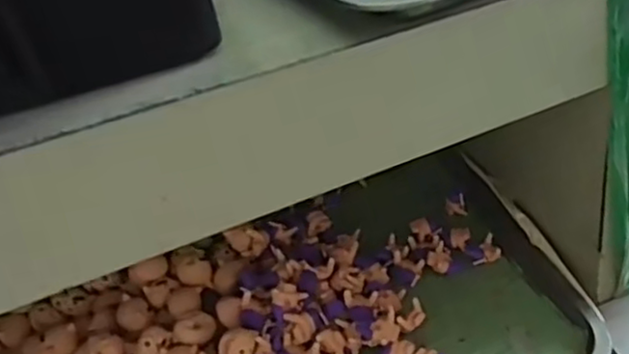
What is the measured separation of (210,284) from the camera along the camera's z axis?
0.567 metres

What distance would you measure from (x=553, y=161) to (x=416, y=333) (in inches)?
7.31

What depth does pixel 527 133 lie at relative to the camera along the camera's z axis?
576 millimetres

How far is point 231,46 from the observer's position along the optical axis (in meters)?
0.343

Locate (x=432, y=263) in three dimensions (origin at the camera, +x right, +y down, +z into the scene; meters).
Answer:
(0.099, 0.072, 0.547)

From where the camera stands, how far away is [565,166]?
530 millimetres

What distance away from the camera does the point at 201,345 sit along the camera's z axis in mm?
514

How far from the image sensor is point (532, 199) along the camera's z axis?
552 mm

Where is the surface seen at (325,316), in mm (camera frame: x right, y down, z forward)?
(11, 108, 523)

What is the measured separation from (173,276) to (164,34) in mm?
279

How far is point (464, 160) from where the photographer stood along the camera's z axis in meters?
0.626

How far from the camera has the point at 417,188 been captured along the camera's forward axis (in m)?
0.639

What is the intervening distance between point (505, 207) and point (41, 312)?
0.387 m

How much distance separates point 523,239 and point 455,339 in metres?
0.105

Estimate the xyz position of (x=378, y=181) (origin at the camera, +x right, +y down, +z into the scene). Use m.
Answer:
(0.066, 0.005, 0.661)

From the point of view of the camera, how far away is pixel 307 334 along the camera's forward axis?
506 mm
